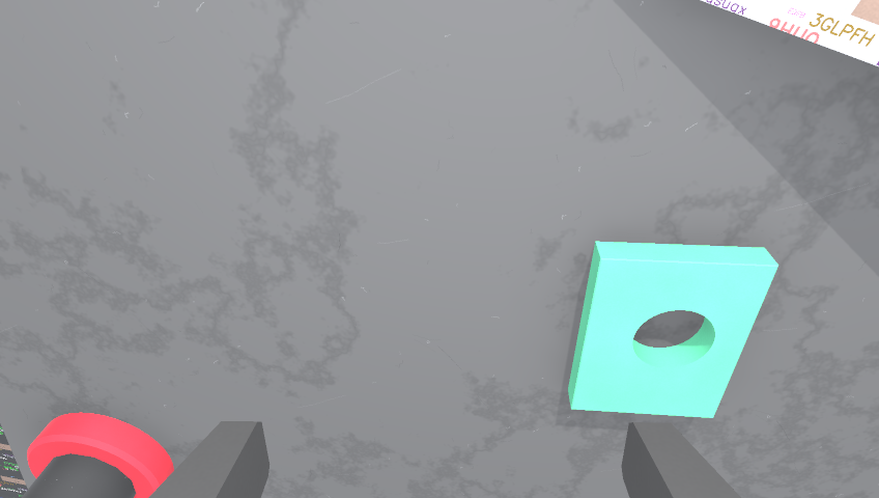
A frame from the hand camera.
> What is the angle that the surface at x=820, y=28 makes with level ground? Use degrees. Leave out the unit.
12
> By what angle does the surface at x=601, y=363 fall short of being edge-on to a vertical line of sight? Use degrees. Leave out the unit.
90
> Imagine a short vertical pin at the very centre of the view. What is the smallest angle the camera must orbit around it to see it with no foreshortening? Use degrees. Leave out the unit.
57
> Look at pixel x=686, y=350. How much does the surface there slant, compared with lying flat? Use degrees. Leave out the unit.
90
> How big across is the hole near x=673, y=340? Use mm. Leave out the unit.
37
